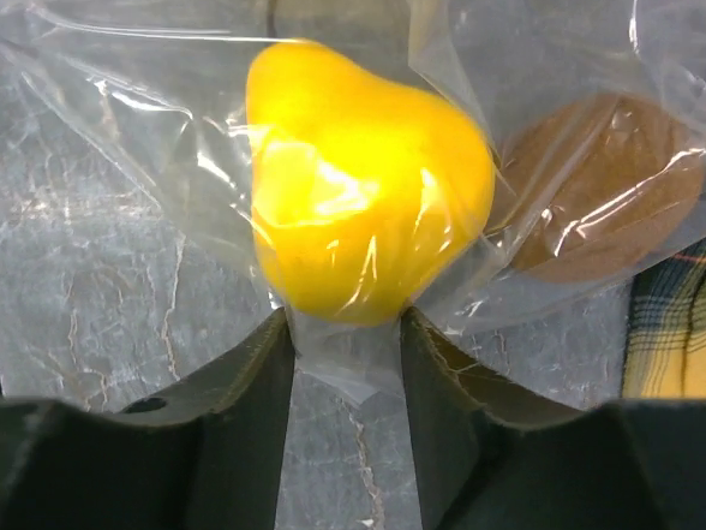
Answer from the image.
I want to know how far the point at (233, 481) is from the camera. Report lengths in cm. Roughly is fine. From the lens, the point at (233, 481) is about 6 cm away.
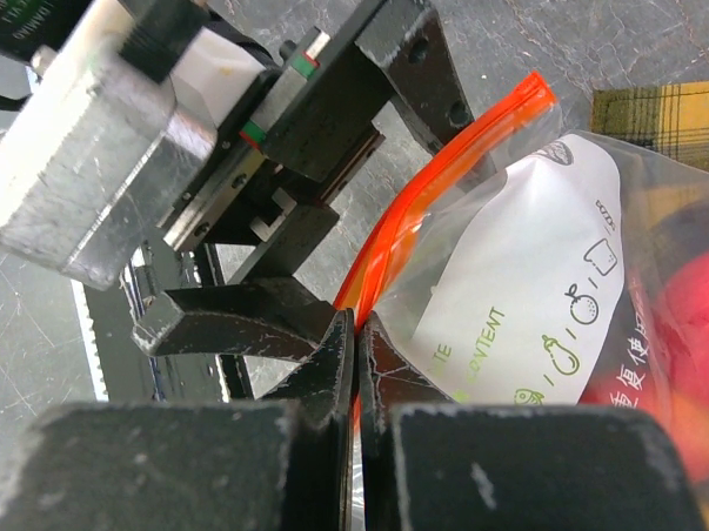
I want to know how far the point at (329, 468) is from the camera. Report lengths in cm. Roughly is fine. From the lens, the point at (329, 468) is about 5 cm away.
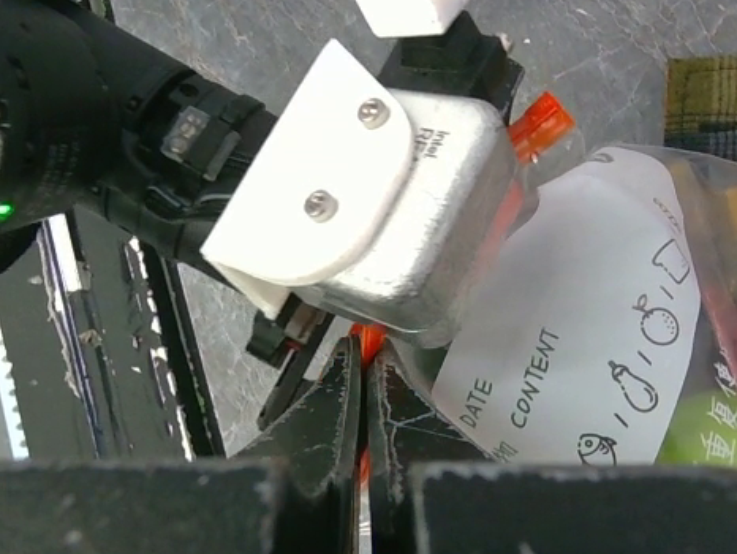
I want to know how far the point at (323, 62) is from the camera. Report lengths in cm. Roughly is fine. From the lens, the point at (323, 62) is about 12 cm away.
